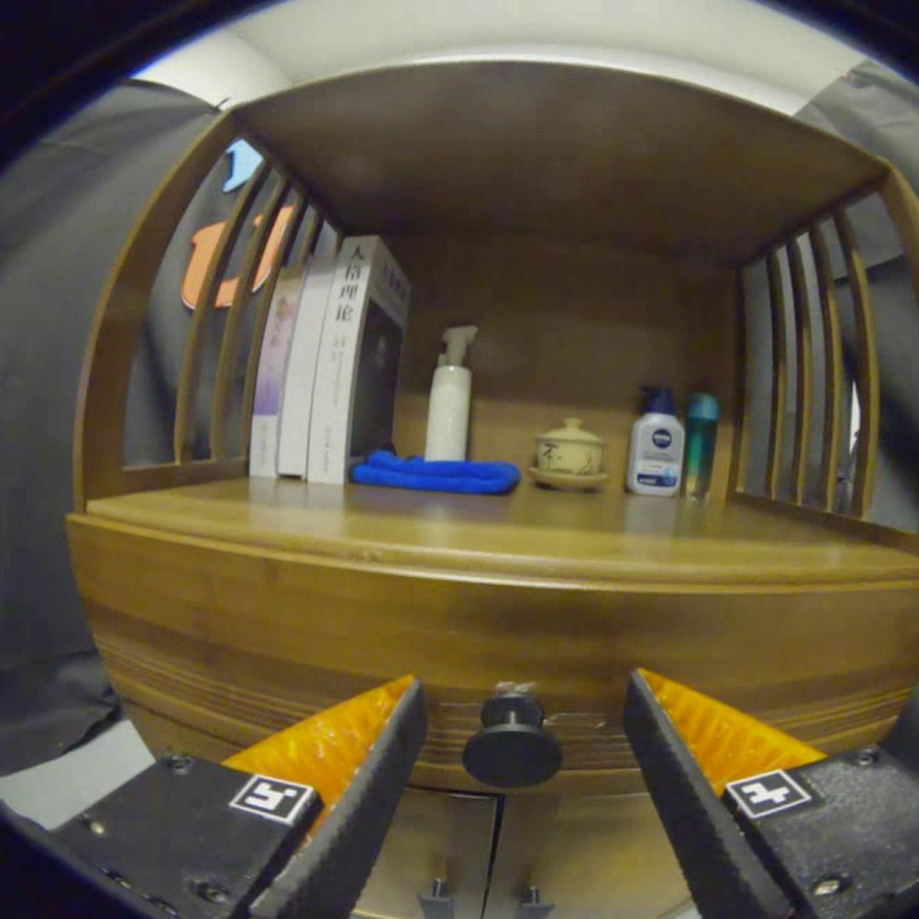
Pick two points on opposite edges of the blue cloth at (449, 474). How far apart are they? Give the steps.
Actual size ≈ 14.2 cm
Edges: (357, 465), (518, 482)
Size in the image = √((518 - 357)² + (482 - 465)²) = 162 px
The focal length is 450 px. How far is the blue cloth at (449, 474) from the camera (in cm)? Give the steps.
Depth = focal length · actual size / size in the image = 450 · 14.2 / 162 = 39.4 cm
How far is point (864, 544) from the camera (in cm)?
24.2
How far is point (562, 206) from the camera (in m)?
0.390
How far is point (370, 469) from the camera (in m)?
0.366
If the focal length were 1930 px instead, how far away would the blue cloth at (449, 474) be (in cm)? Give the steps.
Depth = focal length · actual size / size in the image = 1930 · 14.2 / 162 = 169.2 cm
